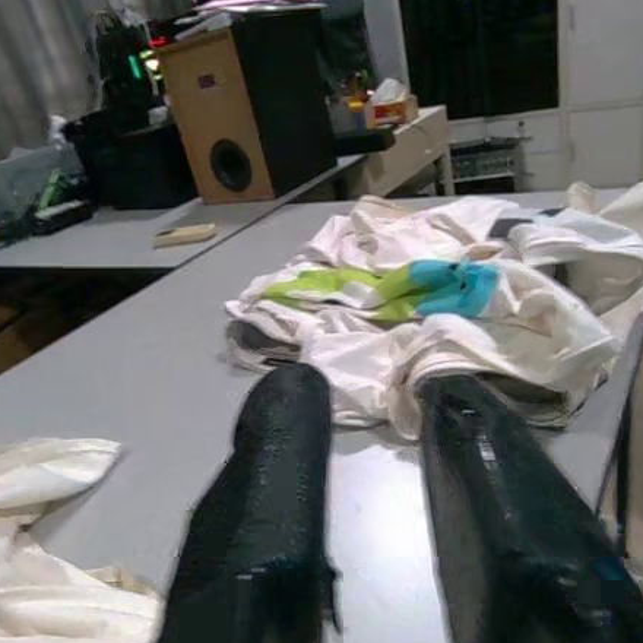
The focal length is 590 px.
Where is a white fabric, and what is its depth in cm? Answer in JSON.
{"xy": [551, 338], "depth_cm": 39.4}
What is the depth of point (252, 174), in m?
1.225
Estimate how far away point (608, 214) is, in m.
0.689
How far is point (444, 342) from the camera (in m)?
0.444
